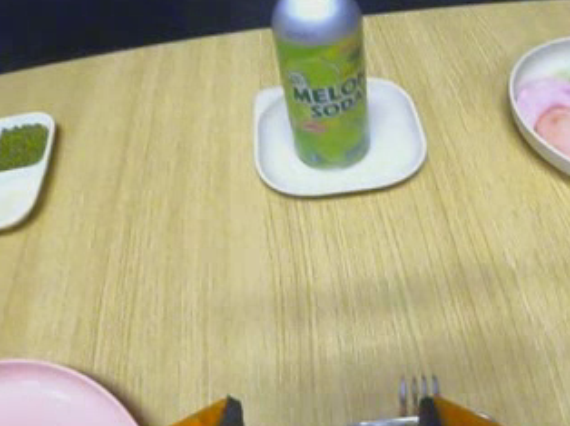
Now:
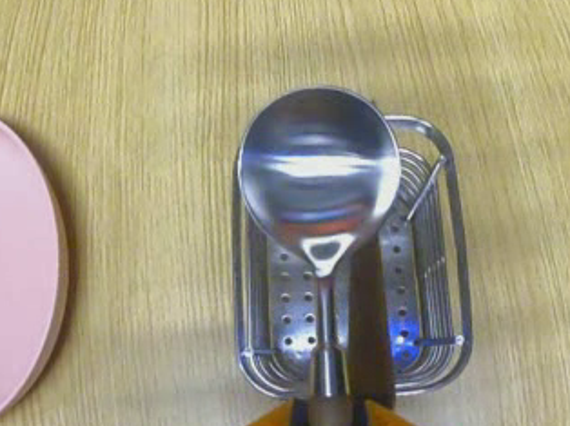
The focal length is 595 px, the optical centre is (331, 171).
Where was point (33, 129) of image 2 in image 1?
[126, 390]
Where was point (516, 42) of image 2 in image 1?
[558, 310]
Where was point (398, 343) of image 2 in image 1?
out of view
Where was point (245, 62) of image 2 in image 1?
[318, 341]
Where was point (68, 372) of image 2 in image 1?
out of view
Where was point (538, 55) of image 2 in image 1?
out of view
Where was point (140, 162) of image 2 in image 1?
out of view
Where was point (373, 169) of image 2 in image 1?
out of view
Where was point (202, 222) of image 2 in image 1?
out of view
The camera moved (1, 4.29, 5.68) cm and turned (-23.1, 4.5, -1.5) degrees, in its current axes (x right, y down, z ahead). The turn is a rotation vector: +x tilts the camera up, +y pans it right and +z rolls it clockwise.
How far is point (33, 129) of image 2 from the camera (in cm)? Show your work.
Match in image 1: (126, 390)
Lens distortion: too large to triangulate
Depth ≈ 32.8 cm
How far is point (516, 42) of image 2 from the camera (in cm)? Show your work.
Match in image 1: (558, 310)
Lens distortion: too large to triangulate
Depth ≈ 33.7 cm
